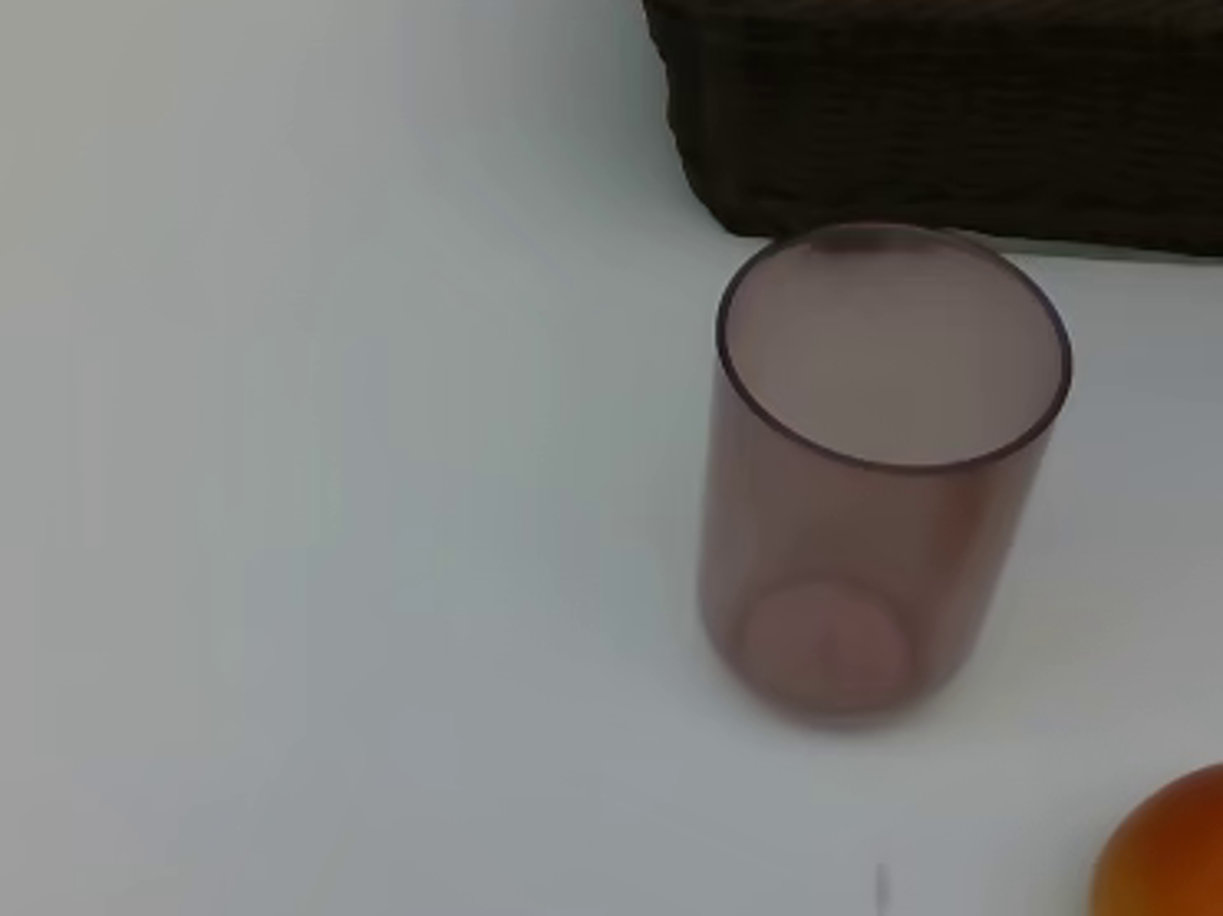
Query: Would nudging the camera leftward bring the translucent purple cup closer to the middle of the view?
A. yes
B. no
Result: B
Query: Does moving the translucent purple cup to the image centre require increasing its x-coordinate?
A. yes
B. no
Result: B
